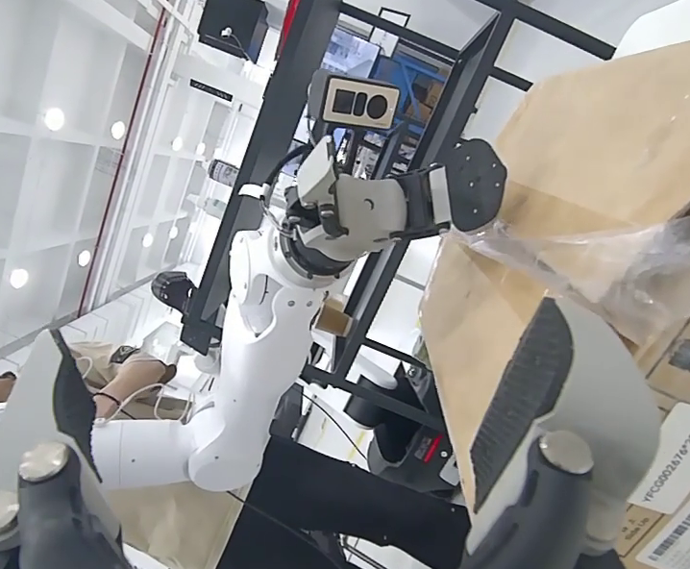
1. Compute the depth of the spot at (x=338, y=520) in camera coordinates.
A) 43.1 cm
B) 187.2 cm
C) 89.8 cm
C)
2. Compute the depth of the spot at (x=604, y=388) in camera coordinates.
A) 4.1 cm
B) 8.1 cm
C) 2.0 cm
B)
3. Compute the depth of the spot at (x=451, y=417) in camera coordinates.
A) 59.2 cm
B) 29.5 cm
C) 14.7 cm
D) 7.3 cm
B)
